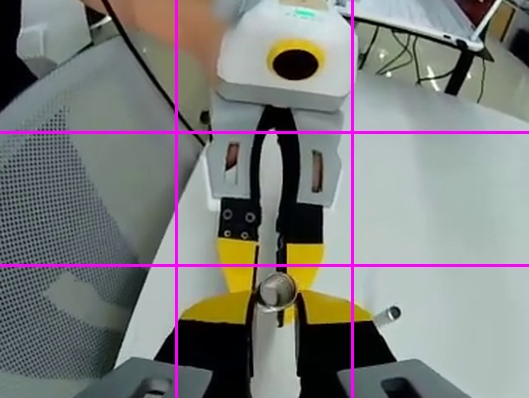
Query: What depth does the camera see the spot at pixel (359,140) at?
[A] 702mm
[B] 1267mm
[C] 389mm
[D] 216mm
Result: C
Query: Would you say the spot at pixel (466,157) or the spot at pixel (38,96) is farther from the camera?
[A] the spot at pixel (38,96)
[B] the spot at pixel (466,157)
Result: B
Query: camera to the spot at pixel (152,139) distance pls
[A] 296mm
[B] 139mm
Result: A
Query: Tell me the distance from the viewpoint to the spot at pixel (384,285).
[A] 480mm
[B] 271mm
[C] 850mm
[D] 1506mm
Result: B
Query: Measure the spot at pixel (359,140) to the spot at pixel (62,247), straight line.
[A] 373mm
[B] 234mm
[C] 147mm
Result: A
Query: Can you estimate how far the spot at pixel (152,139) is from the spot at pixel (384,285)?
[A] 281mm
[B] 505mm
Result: A
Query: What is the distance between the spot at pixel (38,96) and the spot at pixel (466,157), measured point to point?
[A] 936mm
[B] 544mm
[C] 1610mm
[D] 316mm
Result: B
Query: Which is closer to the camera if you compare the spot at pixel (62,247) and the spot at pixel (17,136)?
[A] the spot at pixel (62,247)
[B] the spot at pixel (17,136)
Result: B
